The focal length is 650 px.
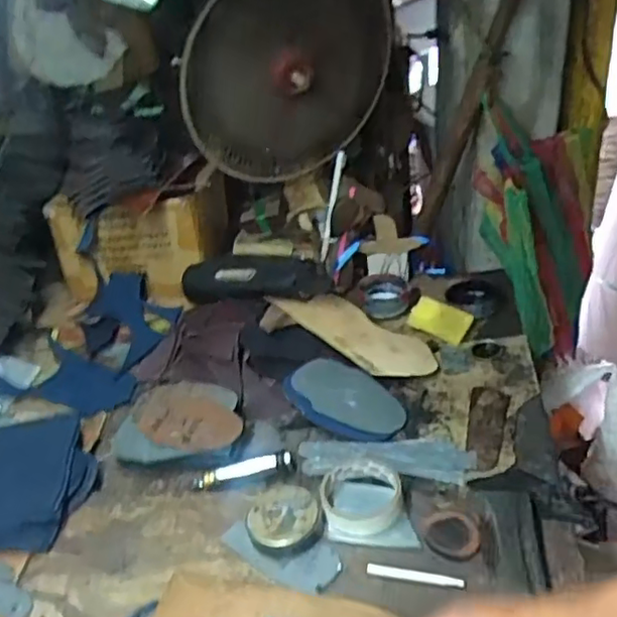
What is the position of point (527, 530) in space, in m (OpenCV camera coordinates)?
(0.212, 0.215, 0.628)

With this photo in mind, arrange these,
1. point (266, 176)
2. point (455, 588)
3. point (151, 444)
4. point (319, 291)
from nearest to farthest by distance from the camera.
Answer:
point (455, 588) < point (151, 444) < point (319, 291) < point (266, 176)

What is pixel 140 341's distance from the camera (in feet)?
3.426

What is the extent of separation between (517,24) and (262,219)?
1.693ft

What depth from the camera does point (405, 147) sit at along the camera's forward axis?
58.35 inches

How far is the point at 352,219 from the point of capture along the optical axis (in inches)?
39.45

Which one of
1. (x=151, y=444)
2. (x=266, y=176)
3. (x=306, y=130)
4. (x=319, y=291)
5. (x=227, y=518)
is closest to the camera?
(x=227, y=518)

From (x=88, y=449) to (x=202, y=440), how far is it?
0.167 meters

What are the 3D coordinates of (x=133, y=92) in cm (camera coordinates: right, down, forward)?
(-30.6, -37.8, 113.7)

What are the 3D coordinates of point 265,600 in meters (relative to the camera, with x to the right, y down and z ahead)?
(-0.039, 0.268, 0.597)

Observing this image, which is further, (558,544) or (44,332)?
(44,332)

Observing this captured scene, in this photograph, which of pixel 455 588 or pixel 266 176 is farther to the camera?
pixel 266 176

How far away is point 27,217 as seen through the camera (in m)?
1.035

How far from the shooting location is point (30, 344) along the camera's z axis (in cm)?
100.9

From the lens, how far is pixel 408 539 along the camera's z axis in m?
0.645

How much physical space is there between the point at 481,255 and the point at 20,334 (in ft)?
2.483

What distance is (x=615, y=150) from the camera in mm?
2284

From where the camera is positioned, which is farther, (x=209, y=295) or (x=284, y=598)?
(x=209, y=295)

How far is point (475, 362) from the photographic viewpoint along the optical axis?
2.891 ft

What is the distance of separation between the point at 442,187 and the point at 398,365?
0.327 metres

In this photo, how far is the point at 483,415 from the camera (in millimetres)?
793

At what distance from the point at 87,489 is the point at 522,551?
0.485m

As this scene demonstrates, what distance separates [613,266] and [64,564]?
72.23 inches
